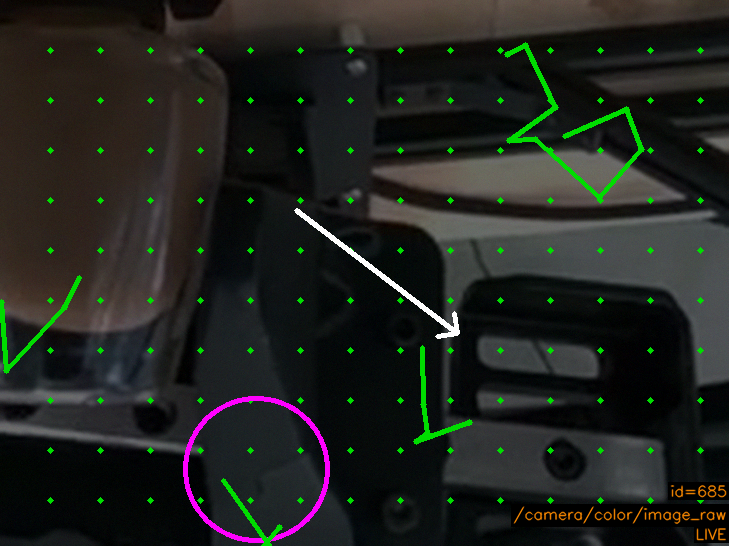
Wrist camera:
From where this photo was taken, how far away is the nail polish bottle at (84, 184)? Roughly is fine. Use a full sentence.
In camera coordinates, the nail polish bottle at (84, 184) has a depth of 3 inches.
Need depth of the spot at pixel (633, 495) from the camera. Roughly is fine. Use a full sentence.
Measured from the camera, the spot at pixel (633, 495) is 7 inches away.
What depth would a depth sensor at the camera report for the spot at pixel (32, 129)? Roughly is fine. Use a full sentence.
From the lens, the spot at pixel (32, 129) is about 3 inches away.
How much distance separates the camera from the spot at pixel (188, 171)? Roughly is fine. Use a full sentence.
The distance from the camera to the spot at pixel (188, 171) is 4 inches.
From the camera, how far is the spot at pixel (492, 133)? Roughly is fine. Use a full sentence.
The spot at pixel (492, 133) sits 24 inches from the camera.
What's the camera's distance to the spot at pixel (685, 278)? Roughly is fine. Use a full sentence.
The camera depth at the spot at pixel (685, 278) is 95 inches.
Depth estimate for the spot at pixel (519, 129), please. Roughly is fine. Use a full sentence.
The z-distance from the camera to the spot at pixel (519, 129) is 24 inches.
